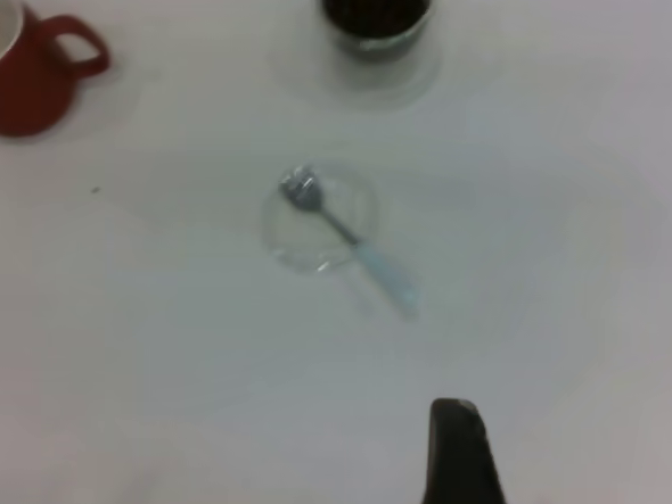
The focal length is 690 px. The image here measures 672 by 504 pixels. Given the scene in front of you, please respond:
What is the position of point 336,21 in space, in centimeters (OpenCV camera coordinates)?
(0.0, -16.8, 50.8)

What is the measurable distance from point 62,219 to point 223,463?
0.739ft

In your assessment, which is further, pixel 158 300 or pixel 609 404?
pixel 158 300

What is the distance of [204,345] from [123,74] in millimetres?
240

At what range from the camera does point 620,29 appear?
0.547 meters

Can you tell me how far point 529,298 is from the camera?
48.7cm

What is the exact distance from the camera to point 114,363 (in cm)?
49.1

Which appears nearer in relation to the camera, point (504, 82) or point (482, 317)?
point (482, 317)

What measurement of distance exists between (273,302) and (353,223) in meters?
0.083

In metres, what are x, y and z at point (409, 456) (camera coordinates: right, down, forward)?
(0.048, 0.135, 0.458)

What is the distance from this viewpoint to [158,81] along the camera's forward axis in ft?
1.857

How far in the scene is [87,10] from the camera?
1.947 ft

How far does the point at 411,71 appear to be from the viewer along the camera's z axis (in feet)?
1.810

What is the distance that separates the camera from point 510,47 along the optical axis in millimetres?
551

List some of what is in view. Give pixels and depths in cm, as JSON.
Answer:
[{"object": "spoon", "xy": [351, 233], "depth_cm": 51.3}]

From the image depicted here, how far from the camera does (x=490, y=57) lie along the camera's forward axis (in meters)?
0.549

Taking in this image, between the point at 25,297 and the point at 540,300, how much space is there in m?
0.372

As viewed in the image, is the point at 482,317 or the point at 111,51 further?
the point at 111,51
